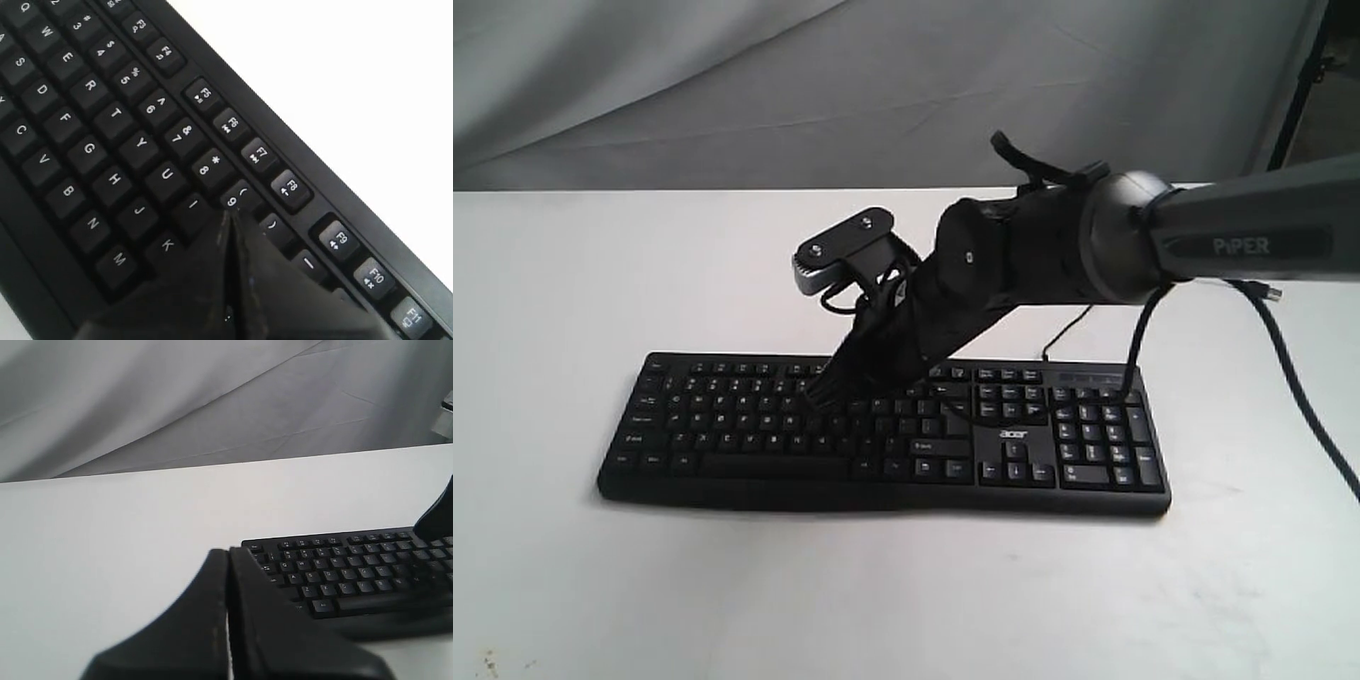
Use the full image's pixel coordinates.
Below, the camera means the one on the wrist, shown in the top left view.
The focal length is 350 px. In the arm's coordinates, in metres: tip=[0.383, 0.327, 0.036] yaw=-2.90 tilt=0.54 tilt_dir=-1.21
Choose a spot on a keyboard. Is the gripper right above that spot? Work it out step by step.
Keyboard: pixel (106, 127)
Spot straight below the gripper: (232, 247)
Gap right in the image ≈ -0.057 m
Gap up in the image ≈ 0.052 m
Image right, in the arm's axes = (cos(yaw), sin(yaw)) = (cos(-2.90), sin(-2.90)) = (-0.971, -0.239)
Image up, in the arm's axes = (-sin(yaw), cos(yaw)) = (0.239, -0.971)
Move = gap right × image right + gap up × image up = -0.057 × (-0.971, -0.239) + 0.052 × (0.239, -0.971) = (0.068, -0.037) m
Target = tip + move = (0.383, 0.327) + (0.068, -0.037) = (0.451, 0.290) m
Distance to move = √(0.068² + (-0.037)²) = 0.077 m
Lined up (within 0.02 m)? 0.077 ≥ 0.02, so no
